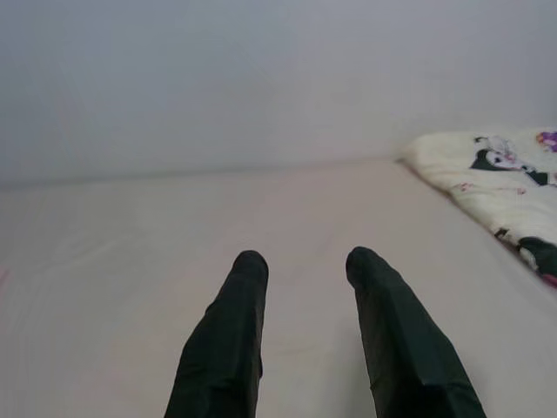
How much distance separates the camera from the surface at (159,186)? 0.899 meters.
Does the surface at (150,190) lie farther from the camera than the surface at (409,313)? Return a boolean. True
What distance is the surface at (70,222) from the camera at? 0.800 meters.
